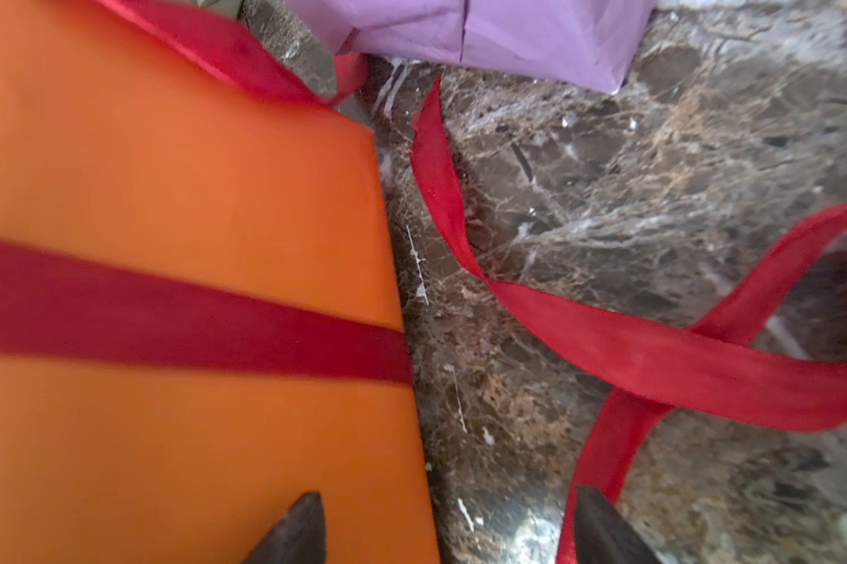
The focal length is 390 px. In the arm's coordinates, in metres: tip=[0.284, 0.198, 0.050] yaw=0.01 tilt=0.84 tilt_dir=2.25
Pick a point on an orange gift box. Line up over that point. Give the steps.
Orange gift box: pixel (106, 482)
Spot straight below the gripper: (520, 470)
Error right in the picture ≈ -0.044 m
Error up in the picture ≈ 0.011 m, ignoring height (the point only appears below the landing spot because of the viewpoint)
Picture right, in the arm's axes = (cos(yaw), sin(yaw)) = (cos(0.01), sin(0.01)) = (1.000, 0.010)
Picture up, in the arm's axes = (-sin(yaw), cos(yaw)) = (-0.010, 1.000)
Move = error right · picture right + error up · picture up = -0.044 · (1.000, 0.010) + 0.011 · (-0.010, 1.000) = (-0.044, 0.011) m
New position = tip + move = (0.284, 0.198) + (-0.044, 0.011) = (0.240, 0.209) m
Distance to move = √((-0.044)² + 0.011²) = 0.045 m
Lined up already (within 0.02 m)? 0.045 ≥ 0.02, so no
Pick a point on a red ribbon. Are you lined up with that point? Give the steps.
Red ribbon: pixel (698, 369)
Spot straight below the gripper: (520, 470)
Error right in the picture ≈ 0.052 m
Error up in the picture ≈ 0.032 m
Picture right, in the arm's axes = (cos(yaw), sin(yaw)) = (cos(0.01), sin(0.01)) = (1.000, 0.010)
Picture up, in the arm's axes = (-sin(yaw), cos(yaw)) = (-0.010, 1.000)
Move = error right · picture right + error up · picture up = 0.052 · (1.000, 0.010) + 0.032 · (-0.010, 1.000) = (0.052, 0.033) m
New position = tip + move = (0.284, 0.198) + (0.052, 0.033) = (0.336, 0.231) m
Distance to move = √(0.052² + 0.033²) = 0.062 m
Lined up (within 0.02 m)? 0.062 ≥ 0.02, so no
